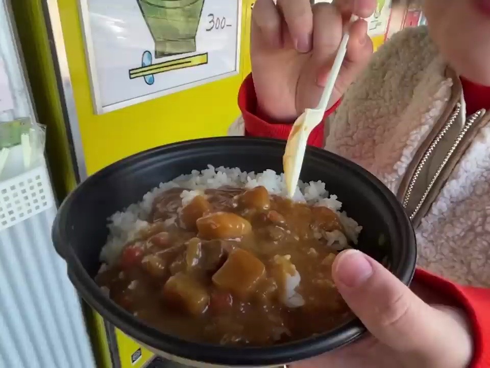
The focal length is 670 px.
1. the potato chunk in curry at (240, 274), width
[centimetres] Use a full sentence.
In reality, the potato chunk in curry at (240, 274) is 2.5 cm wide.
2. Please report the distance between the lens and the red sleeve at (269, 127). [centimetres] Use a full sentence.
The distance between the camera and the red sleeve at (269, 127) comes out to 47.0 cm.
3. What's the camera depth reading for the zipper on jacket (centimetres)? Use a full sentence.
From the viewpoint of this photo, the zipper on jacket is 45.2 cm away.
